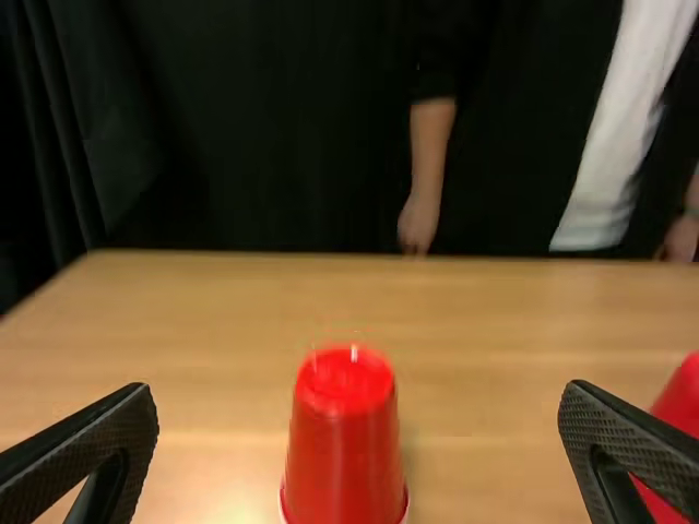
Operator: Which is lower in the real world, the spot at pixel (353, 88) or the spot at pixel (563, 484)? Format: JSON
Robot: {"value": "spot at pixel (563, 484)"}
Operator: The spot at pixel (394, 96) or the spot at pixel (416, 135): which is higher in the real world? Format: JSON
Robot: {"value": "spot at pixel (394, 96)"}
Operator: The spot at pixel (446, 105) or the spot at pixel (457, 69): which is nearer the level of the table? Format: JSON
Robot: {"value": "spot at pixel (446, 105)"}
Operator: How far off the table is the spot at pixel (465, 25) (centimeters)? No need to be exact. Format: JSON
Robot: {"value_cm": 33}
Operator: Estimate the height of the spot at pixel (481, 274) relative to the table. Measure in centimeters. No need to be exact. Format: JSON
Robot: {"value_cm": 0}
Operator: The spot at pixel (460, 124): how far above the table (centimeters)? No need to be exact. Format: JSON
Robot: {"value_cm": 20}
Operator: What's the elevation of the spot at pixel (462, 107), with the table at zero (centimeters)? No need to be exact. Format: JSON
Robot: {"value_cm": 22}
